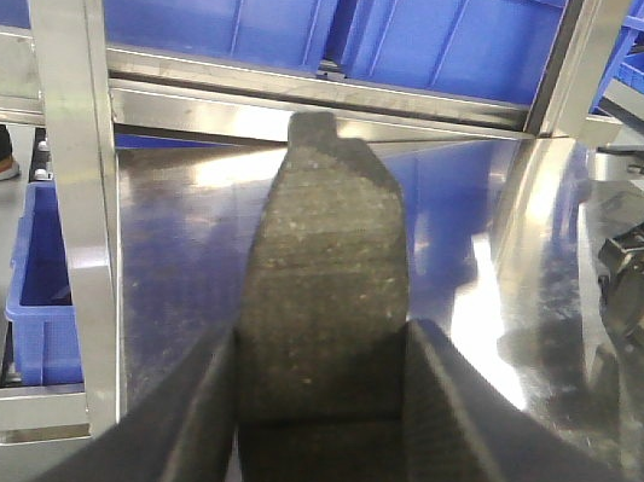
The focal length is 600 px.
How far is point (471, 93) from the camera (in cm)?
88.8
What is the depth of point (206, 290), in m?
0.48
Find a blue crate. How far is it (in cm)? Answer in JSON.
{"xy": [40, 311], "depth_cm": 84.1}
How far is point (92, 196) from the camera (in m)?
0.68
